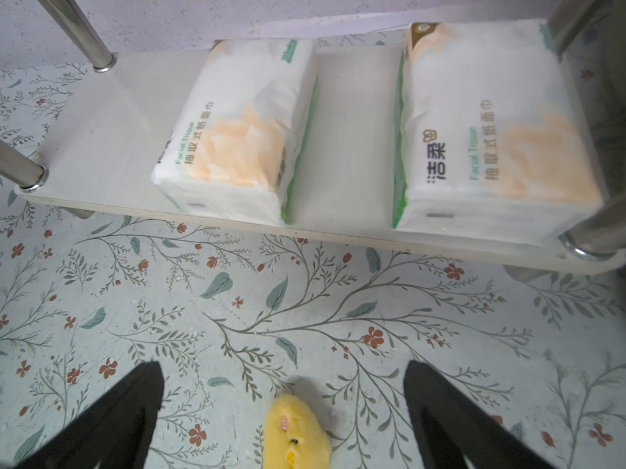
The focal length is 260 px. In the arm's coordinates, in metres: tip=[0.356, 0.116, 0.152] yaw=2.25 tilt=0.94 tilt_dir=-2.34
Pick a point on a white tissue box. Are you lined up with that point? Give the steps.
White tissue box: pixel (495, 178)
Where the gripper would land if it went straight down: (312, 375)
Offset right in the image ~ 0.106 m
Offset up in the image ~ 0.085 m
Image right, in the arm's axes = (cos(yaw), sin(yaw)) = (cos(2.25), sin(2.25)) = (-0.628, 0.778)
Image up, in the arm's axes = (-sin(yaw), cos(yaw)) = (-0.778, -0.628)
Move = offset right * image right + offset up * image up = 0.106 * (-0.628, 0.778) + 0.085 * (-0.778, -0.628) = (-0.133, 0.029) m
Target = tip + move = (0.356, 0.116) + (-0.133, 0.029) = (0.223, 0.145) m
Length of the move = sqrt((-0.133)**2 + 0.029**2) = 0.136 m
Lined up (within 0.02 m)? 0.136 >= 0.02, so no
